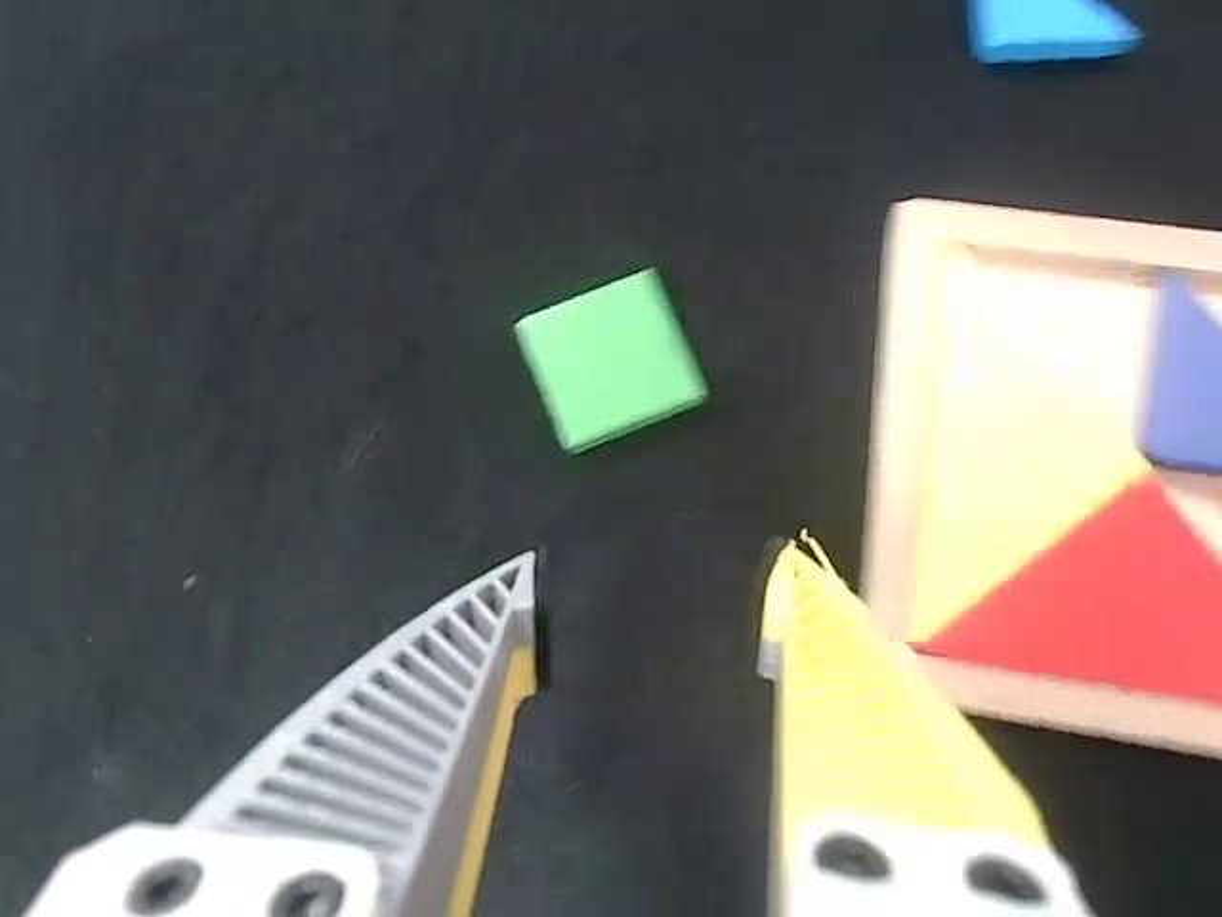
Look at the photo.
Prompt: Could you work out the distance between the blue triangle seen at column 1180, row 438 and the green square seen at column 608, row 354? Report lengths in inches.
Response: 5.3 inches

Prompt: Work out how far the blue triangle seen at column 1180, row 438 is from the camera's viewpoint. Report lengths in inches.
Response: 8.0 inches

Prompt: Planning a pinch grasp: is the green square seen at column 608, row 354 narrower than the 0.9 inches finger gap?
Response: no

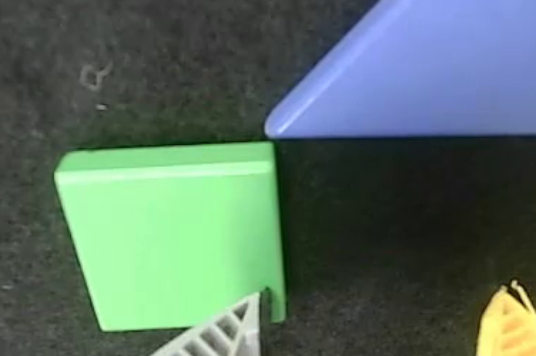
Prompt: Work out how far the green square block seen at column 176, row 231 is from the camera's viewpoint. Report lengths in inches.
Response: 4.3 inches

Prompt: Planning a pinch grasp: is the green square block seen at column 176, row 231 narrower than the 0.56 inches finger gap?
Response: no

